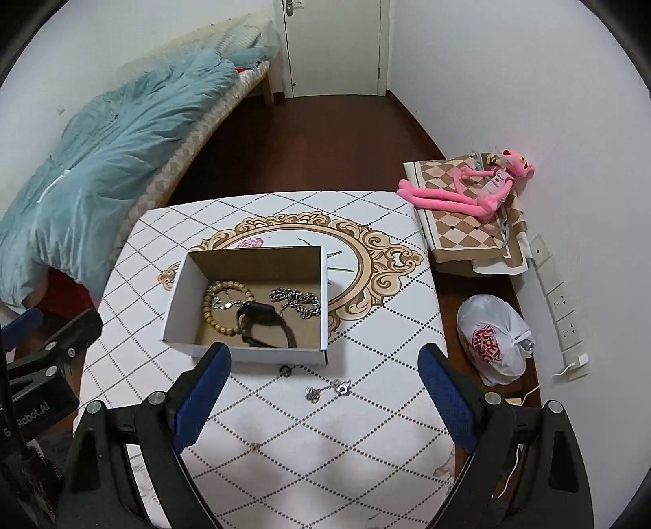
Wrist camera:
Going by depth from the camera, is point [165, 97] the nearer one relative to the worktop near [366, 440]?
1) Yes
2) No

2

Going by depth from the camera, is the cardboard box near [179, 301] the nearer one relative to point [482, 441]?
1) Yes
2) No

2

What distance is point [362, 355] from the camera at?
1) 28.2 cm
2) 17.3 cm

1

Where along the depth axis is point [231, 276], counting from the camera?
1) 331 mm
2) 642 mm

1

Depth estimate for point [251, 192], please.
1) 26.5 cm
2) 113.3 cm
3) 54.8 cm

2

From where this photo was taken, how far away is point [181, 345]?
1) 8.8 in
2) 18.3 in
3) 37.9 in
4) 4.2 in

1

